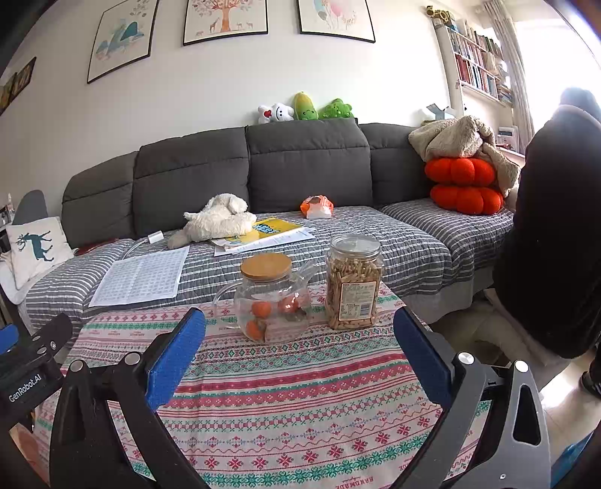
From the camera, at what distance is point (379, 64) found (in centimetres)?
108.9

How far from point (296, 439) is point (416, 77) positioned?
1.873m

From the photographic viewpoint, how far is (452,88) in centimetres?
118.7

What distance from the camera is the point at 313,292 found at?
491 mm

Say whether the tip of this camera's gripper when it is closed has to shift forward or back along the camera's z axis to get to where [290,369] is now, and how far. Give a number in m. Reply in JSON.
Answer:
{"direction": "forward", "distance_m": 0.182}

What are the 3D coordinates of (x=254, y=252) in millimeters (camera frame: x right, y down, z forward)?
(-114, 16, 565)

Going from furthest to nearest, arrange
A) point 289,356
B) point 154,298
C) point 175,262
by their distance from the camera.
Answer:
point 175,262, point 154,298, point 289,356

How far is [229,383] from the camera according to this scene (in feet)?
0.938

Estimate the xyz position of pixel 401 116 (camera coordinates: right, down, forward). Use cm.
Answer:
(64.8, -83.2, 122.2)

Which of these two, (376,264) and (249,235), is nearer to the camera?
(376,264)

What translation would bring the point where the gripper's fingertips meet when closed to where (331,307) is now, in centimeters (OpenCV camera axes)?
(5.3, 7.0, 26.5)

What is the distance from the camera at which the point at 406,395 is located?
0.239 meters

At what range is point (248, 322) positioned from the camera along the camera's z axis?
0.363 m

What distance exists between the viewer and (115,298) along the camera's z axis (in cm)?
43.3

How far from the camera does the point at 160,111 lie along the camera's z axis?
3.087 ft

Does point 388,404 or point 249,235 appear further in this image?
point 249,235

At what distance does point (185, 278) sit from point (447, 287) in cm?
73.8

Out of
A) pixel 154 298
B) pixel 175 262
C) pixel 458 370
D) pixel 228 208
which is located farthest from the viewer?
pixel 228 208

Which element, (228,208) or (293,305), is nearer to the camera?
(293,305)

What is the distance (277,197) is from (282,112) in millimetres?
490

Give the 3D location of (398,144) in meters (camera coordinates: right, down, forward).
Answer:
(0.515, -0.536, 1.068)

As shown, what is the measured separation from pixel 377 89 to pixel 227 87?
2.930ft

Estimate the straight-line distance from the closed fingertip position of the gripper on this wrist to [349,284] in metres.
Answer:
0.237

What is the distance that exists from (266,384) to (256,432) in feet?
0.262

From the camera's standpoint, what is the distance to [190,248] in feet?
2.063

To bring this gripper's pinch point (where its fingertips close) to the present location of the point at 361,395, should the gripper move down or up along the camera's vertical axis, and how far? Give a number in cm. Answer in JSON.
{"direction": "down", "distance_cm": 16.2}

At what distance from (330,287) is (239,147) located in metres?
0.840
